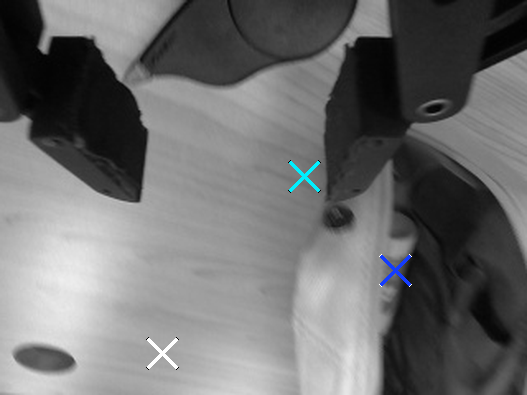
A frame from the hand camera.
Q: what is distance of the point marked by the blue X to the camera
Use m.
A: about 0.209 m
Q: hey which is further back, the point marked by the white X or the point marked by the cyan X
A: the point marked by the white X
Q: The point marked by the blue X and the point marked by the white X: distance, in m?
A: about 0.214 m
